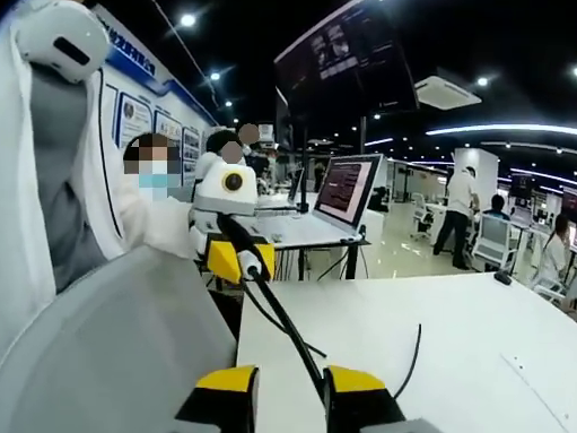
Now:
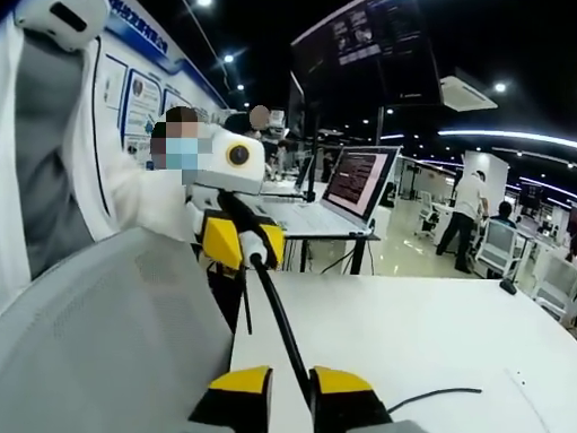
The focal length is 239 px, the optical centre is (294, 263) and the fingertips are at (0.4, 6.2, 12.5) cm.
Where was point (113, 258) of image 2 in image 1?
[125, 274]
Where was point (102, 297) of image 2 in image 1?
[117, 309]
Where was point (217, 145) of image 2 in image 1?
[213, 174]
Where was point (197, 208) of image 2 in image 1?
[200, 232]
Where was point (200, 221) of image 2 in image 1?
[203, 243]
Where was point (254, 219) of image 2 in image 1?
[249, 240]
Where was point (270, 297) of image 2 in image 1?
[274, 305]
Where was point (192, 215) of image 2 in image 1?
[196, 237]
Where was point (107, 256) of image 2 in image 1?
[120, 272]
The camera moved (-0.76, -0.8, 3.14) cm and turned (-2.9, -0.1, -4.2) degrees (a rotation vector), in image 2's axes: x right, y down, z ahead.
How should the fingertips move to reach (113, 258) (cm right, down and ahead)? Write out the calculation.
Same point in image 1: (125, 274)
Lens distortion: too large to triangulate
Estimated depth ≈ 20.9 cm
Right of the camera ≈ -20.0 cm
Down from the camera ≈ -0.5 cm
From the fingertips = (right, down, depth) − fingertips = (-20.0, -0.5, 20.9) − (0.4, 6.2, 12.5) = (-20.4, -6.7, 8.4) cm
Would the fingertips close on that exact spot? no
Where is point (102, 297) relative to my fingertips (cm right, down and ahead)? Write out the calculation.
Same point in image 1: (117, 309)
Lens distortion: too large to triangulate
Estimated depth ≈ 18.4 cm
Right of the camera ≈ -19.6 cm
Down from the camera ≈ 3.5 cm
From the fingertips = (right, down, depth) − fingertips = (-19.6, 3.5, 18.4) − (0.4, 6.2, 12.5) = (-20.0, -2.7, 5.9) cm
Would the fingertips close on that exact spot? no
